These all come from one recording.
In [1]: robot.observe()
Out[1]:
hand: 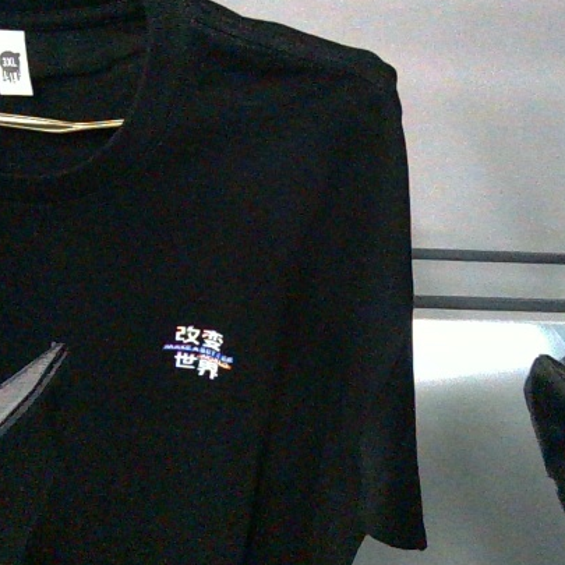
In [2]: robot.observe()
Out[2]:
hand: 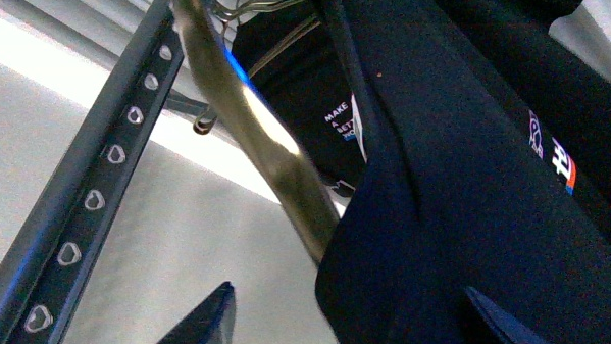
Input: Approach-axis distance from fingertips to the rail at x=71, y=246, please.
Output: Roughly 8.7 inches
